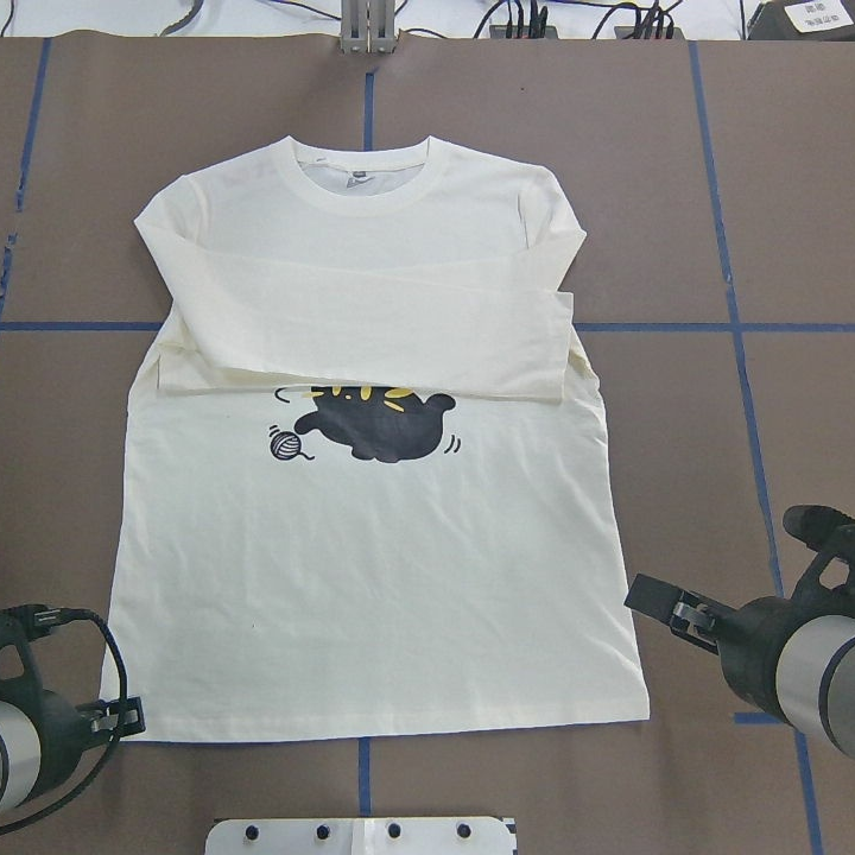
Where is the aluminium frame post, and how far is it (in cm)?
(368, 26), 99.1 cm
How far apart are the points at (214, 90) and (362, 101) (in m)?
0.183
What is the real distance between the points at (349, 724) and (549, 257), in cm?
52.2
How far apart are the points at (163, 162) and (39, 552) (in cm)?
47.0
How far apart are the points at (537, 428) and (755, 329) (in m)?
0.270
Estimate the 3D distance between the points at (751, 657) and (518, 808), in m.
0.309
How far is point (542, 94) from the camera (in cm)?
101.9
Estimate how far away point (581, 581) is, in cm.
79.8
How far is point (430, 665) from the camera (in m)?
0.770
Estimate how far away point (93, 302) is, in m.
0.903
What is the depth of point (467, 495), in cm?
83.0
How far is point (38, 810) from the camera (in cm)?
72.7
